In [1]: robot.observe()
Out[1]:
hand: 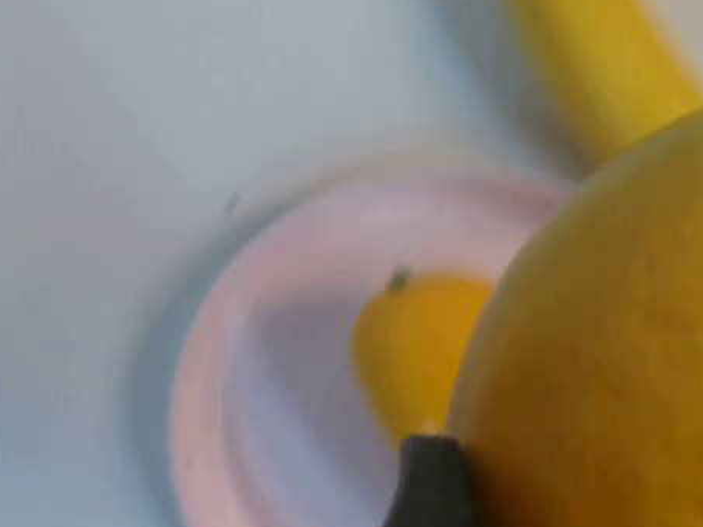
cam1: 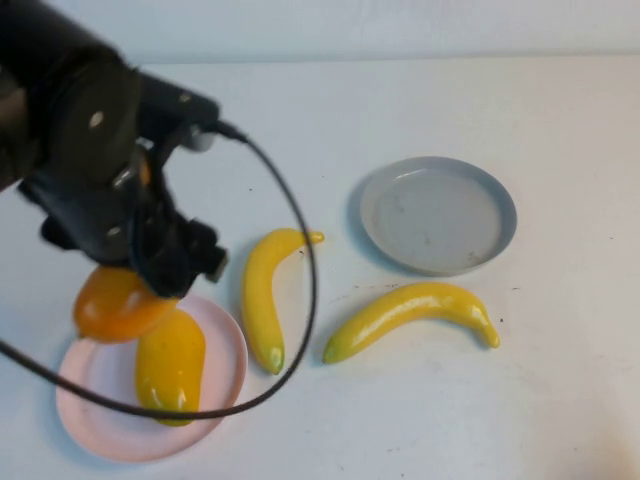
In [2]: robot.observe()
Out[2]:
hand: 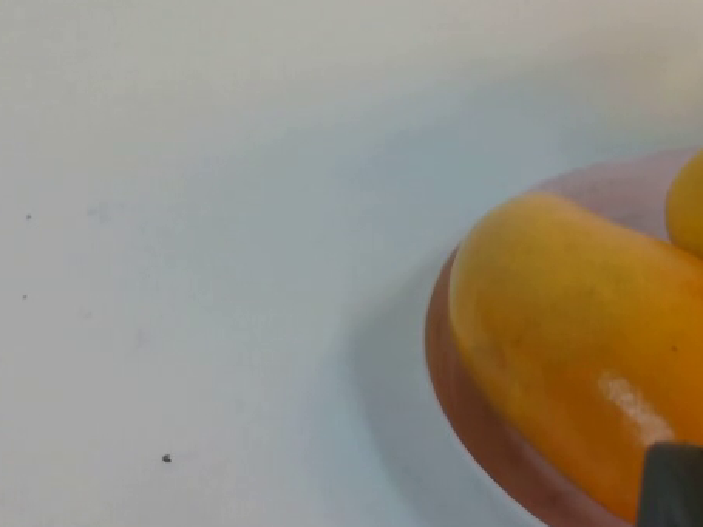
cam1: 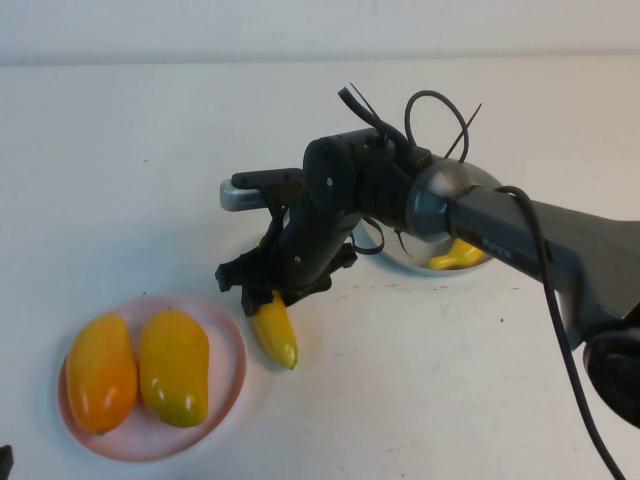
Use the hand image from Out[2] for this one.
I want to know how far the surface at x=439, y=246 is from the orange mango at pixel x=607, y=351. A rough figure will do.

5 inches

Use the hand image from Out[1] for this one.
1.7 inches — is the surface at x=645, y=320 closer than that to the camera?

no

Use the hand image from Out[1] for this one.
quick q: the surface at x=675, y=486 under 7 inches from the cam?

yes

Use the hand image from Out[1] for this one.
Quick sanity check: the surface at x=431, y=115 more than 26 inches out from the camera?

no

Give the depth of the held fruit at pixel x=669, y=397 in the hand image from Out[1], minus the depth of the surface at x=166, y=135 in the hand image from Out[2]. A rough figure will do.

-14 inches

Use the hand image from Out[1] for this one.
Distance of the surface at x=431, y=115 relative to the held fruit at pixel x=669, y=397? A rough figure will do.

9 inches

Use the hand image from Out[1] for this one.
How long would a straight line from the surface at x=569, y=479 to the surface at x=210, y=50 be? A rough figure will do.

10 inches

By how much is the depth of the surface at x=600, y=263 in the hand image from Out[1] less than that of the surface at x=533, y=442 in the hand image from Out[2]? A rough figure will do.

6 inches

